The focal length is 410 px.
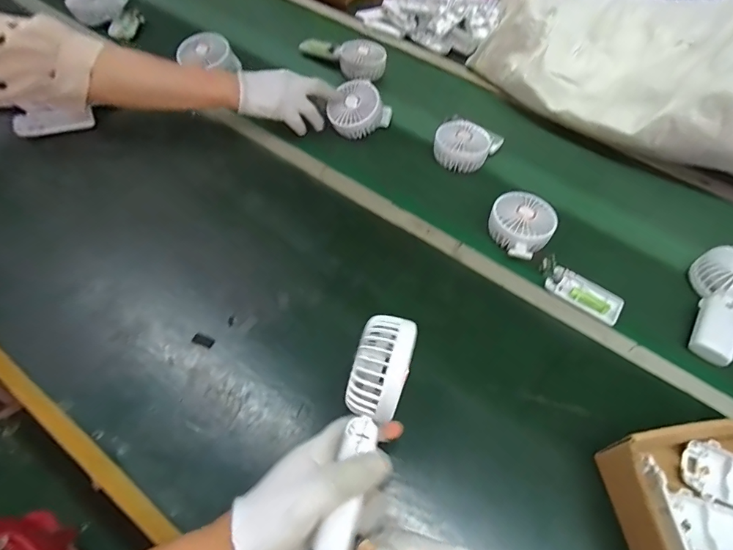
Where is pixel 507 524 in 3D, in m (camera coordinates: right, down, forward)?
(0.127, 0.223, 0.356)

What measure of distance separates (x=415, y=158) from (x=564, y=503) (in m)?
0.541

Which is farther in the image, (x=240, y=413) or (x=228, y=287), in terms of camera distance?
(x=228, y=287)

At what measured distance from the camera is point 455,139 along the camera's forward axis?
2.101 feet

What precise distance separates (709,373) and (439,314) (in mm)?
404

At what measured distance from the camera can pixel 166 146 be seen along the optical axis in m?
0.647

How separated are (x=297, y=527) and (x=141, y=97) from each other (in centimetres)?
62.4

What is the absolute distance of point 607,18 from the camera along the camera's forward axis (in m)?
0.853

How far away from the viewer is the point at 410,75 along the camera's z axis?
0.907 metres

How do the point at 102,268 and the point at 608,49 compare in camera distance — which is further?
the point at 608,49

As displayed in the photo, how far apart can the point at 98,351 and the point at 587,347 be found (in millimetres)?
524

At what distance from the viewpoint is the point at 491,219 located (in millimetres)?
548

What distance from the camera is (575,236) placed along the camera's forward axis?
0.647 metres

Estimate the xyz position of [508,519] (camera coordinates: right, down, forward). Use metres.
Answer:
(0.128, 0.220, 0.359)

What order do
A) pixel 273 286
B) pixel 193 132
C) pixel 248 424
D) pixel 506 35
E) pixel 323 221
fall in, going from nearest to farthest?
pixel 248 424
pixel 273 286
pixel 323 221
pixel 193 132
pixel 506 35

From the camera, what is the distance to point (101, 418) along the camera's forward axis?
0.412 m

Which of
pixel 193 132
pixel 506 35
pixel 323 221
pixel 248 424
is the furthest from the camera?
pixel 506 35

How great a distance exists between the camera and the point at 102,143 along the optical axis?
0.650 metres

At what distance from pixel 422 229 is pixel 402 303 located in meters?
0.146

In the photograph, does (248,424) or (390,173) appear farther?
(390,173)

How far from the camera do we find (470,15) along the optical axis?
3.031 feet

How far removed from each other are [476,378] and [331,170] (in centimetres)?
39.6

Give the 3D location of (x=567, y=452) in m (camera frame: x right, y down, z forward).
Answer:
(0.194, 0.171, 0.376)
